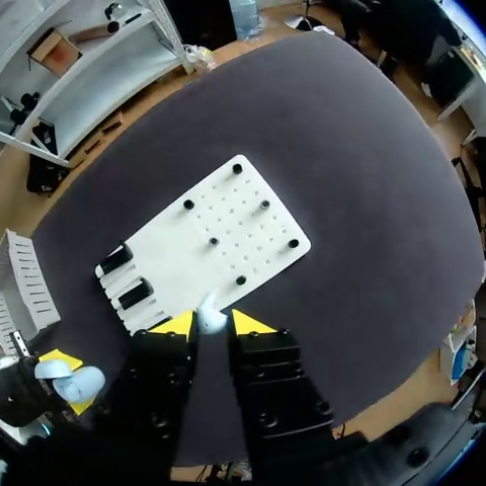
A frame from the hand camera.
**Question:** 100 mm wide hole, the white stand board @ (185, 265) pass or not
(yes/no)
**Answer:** No.

